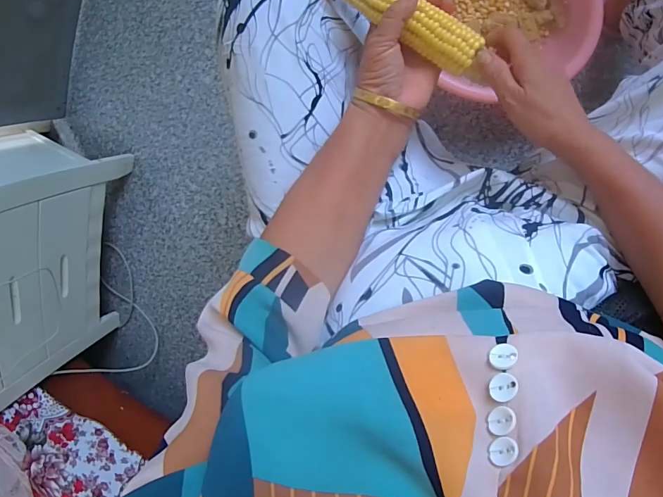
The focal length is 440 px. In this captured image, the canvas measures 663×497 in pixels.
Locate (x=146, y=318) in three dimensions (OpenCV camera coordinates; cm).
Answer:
(-47.9, 17.7, 103.2)

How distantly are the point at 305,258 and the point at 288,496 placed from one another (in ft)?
0.588

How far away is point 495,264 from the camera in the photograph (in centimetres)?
26.9

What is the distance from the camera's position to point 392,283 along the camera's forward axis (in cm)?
29.2

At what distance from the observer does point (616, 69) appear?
582 mm

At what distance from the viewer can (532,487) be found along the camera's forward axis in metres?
0.135

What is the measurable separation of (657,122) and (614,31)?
1.382 feet

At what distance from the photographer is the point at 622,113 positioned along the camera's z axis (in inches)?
12.02

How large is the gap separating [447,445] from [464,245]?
0.158 m

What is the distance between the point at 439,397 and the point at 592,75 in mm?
682

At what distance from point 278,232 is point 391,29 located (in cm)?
17.9

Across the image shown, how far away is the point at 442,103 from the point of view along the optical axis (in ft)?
2.258

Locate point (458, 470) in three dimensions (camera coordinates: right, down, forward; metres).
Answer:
(0.047, 0.090, 0.152)

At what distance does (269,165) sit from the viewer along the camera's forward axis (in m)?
0.349

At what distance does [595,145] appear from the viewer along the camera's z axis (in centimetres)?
27.3

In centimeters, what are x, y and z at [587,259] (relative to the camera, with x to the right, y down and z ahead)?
(18.2, 0.9, 27.3)

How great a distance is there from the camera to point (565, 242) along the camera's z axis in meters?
0.275

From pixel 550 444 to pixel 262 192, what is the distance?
289 mm
